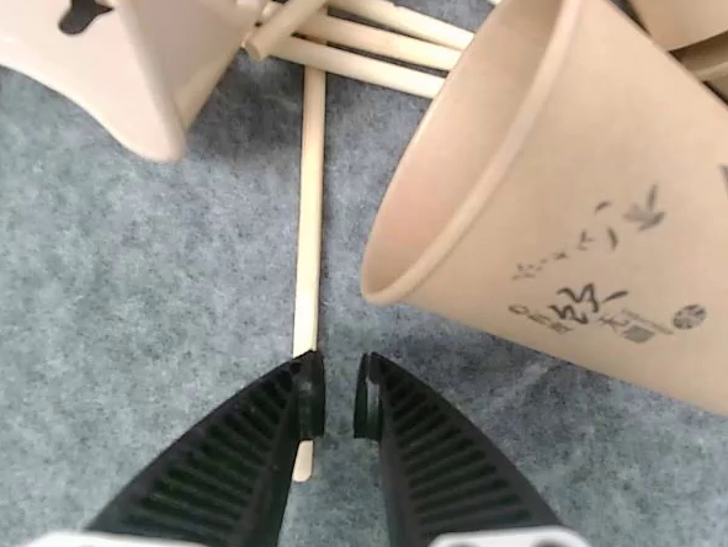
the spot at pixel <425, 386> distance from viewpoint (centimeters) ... 11.5
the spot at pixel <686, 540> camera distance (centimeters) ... 14.8
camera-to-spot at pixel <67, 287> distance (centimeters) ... 13.6
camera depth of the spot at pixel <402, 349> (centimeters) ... 14.4
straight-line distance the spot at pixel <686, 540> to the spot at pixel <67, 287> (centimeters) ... 17.3
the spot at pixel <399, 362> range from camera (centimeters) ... 14.4
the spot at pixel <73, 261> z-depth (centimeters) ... 13.7
